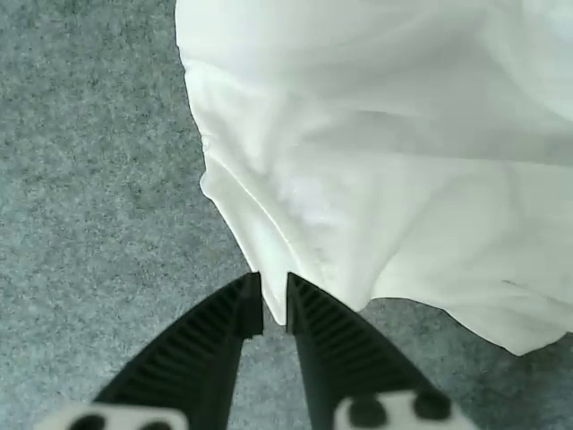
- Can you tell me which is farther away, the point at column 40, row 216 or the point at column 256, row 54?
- the point at column 40, row 216
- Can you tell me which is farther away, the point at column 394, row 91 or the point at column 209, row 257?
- the point at column 209, row 257
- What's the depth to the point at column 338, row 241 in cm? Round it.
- around 20 cm
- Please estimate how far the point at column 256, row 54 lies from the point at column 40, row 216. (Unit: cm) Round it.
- around 15 cm
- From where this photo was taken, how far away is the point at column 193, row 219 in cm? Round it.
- around 22 cm
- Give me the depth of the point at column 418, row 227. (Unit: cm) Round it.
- around 20 cm
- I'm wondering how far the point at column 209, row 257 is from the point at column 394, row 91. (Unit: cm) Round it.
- around 13 cm
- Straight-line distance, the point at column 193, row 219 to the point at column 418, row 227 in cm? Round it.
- around 12 cm
